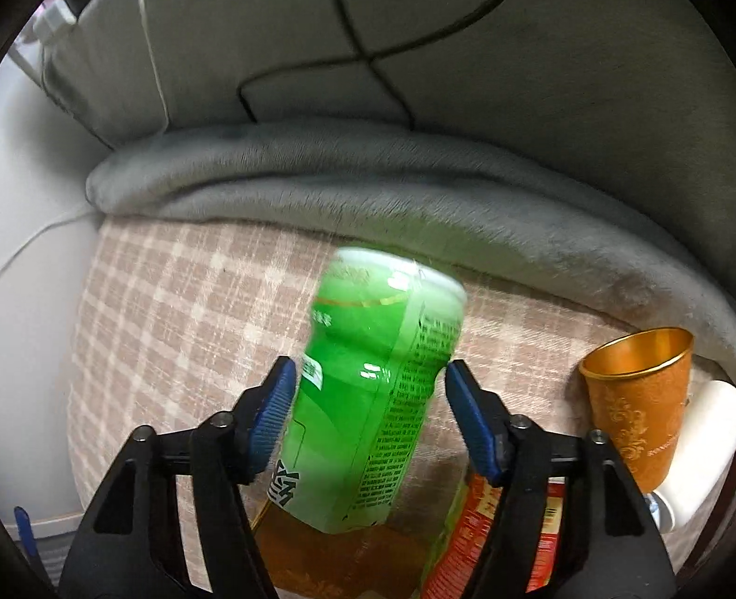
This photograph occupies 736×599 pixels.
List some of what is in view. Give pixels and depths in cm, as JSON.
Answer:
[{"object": "grey blanket", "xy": [367, 182], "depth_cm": 13.1}]

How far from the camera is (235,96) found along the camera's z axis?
0.403ft

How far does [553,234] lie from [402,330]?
8.5 cm

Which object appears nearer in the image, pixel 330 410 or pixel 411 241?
pixel 330 410

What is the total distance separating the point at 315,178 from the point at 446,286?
0.09m

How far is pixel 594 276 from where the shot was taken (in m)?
0.11

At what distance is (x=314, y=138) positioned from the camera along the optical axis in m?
0.13

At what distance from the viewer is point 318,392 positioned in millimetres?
94

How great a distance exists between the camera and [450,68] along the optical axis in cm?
8.0

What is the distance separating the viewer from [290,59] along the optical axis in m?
0.09

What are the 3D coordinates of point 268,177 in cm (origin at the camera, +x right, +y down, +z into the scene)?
(-5.7, -7.0, 14.9)

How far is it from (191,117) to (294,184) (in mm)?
108

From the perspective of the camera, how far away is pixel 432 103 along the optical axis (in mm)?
102

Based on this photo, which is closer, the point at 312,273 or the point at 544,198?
the point at 544,198

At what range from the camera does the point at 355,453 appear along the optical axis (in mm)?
88

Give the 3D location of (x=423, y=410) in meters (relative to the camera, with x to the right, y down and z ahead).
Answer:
(0.021, 0.041, 0.101)

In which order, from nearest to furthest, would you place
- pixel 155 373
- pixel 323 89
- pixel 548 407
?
1. pixel 323 89
2. pixel 548 407
3. pixel 155 373

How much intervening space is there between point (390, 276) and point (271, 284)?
0.10m
